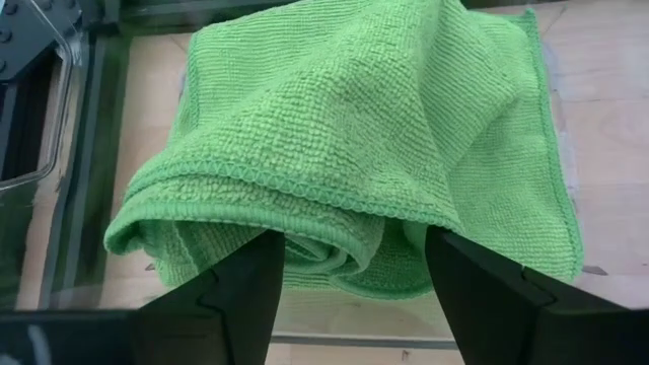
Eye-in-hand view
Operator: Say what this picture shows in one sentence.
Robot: A crumpled green cloth lies on a clear surface over a pale wood-look background, with two dark gripper fingers reaching in from the bottom of the view.
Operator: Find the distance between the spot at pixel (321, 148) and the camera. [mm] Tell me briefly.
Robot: 88 millimeters or so.
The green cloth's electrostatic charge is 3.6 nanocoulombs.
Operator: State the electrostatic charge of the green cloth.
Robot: The green cloth's electrostatic charge is 3.6 nanocoulombs.
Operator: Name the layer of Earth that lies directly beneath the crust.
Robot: The mantle
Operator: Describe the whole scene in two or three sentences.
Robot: A bright green cloth with stitched edges lies loosely folded in the middle of the view, on what looks like a transparent surface above pale wood-look boards. Two black gripper fingers extend towards it from the bottom edge. Dark, partly transparent structures run along the left side and the top.
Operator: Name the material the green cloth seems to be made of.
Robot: Woven microfibre fabric
